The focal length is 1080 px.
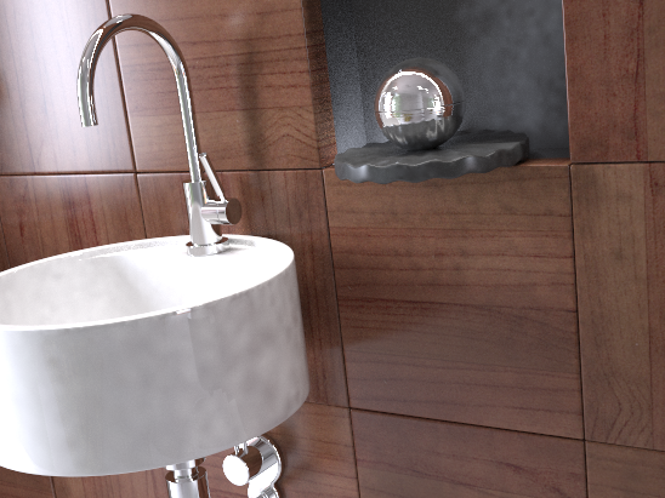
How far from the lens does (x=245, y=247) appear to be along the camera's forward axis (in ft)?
4.59

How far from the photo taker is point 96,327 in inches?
42.4

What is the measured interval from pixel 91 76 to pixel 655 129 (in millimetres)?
609

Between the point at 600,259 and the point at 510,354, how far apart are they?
0.16 metres

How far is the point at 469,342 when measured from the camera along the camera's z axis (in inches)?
50.5

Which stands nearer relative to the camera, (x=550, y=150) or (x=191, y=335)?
(x=191, y=335)

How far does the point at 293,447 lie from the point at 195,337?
0.42 meters

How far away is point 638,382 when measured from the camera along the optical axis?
3.87 feet

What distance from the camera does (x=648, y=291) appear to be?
1.15 m

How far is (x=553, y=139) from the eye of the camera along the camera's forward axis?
1.29m

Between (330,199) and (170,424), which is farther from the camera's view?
(330,199)

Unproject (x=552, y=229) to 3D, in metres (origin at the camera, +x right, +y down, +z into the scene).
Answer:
(0.24, -0.02, 1.19)

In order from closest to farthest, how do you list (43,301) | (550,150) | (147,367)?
(147,367), (550,150), (43,301)

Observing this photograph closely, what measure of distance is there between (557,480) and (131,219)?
69 cm

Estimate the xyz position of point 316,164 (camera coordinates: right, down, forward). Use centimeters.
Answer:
(-2, -10, 134)

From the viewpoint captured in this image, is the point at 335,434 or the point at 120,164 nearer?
the point at 335,434

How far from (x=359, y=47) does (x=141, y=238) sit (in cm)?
42

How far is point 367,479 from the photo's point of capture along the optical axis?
4.66ft

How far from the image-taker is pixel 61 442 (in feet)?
3.65

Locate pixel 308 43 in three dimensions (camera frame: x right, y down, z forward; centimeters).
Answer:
(-3, -25, 131)

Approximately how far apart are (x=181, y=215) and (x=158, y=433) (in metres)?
0.44

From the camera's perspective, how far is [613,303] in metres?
1.17

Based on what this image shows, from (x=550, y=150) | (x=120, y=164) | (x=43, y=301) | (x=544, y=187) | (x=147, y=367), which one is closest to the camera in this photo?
(x=147, y=367)
